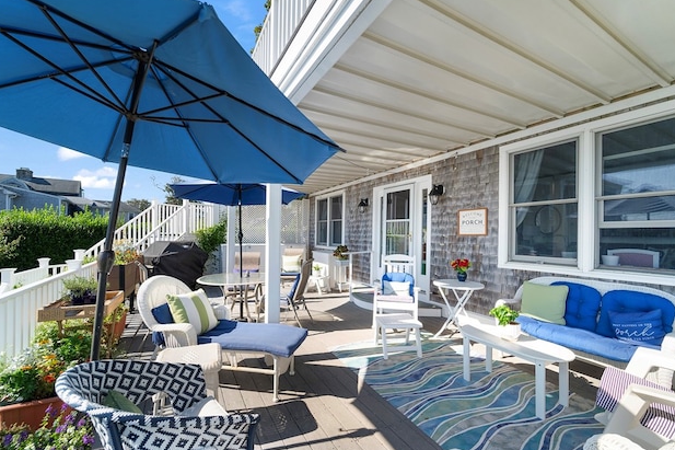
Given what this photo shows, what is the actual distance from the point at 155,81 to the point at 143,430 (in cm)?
190

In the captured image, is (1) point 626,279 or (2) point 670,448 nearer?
(2) point 670,448

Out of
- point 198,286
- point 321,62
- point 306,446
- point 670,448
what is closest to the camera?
point 670,448

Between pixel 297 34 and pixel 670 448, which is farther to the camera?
pixel 297 34

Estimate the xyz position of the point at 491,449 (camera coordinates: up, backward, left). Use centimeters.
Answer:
(-145, -206, -100)

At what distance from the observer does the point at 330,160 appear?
630 centimetres

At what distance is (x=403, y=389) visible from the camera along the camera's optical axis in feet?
9.31

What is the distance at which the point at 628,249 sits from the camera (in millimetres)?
3375

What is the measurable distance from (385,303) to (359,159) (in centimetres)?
318

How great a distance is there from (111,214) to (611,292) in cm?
430

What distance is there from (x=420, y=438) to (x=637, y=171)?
11.2 ft

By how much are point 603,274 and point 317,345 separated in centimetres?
330

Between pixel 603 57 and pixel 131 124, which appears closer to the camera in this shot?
pixel 131 124

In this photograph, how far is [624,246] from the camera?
341 cm

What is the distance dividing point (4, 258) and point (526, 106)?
36.6 feet

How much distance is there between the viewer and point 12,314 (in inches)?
91.9

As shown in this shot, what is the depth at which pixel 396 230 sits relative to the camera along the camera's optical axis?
6.82m

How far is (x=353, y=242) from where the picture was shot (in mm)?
8488

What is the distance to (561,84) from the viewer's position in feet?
10.1

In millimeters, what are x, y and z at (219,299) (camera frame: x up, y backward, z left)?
(-1498, -6456, 2372)

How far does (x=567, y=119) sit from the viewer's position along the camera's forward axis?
3.82 meters

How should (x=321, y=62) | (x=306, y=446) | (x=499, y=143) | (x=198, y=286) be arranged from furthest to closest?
(x=198, y=286)
(x=499, y=143)
(x=321, y=62)
(x=306, y=446)

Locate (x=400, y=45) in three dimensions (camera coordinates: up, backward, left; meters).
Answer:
(1.36, -2.43, -0.48)
